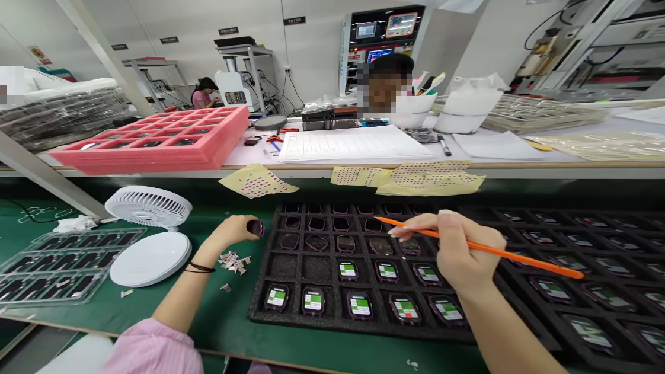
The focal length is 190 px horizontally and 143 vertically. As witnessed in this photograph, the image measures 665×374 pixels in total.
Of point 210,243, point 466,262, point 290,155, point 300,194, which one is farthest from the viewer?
point 300,194

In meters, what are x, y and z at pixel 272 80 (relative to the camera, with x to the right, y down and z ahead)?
(-0.896, -2.138, 2.658)

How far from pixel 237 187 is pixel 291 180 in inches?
11.62

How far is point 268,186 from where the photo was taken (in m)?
0.43

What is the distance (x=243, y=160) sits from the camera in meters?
0.39

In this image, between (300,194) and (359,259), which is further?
(300,194)

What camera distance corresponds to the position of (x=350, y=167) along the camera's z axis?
0.39 m

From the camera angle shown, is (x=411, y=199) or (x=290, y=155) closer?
(x=290, y=155)

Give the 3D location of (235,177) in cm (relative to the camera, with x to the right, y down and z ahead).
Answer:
(-22.3, -2.8, 40.1)

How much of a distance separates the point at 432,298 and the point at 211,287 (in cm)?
41.6

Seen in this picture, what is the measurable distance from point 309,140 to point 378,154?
6.89 inches

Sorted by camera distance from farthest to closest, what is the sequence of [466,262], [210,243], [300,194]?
[300,194] → [210,243] → [466,262]

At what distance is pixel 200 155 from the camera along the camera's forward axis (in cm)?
29.4

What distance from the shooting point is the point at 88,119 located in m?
0.46

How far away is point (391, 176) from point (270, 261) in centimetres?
34.9

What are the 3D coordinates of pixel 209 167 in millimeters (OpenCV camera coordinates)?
(-242, -52, 332)

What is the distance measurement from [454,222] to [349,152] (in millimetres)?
268

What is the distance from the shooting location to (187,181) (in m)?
1.02

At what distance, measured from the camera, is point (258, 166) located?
1.230 feet

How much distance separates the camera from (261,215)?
90.3 centimetres

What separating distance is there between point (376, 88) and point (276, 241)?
34.92 inches

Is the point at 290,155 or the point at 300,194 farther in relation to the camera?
the point at 300,194

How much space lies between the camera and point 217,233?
0.32 m
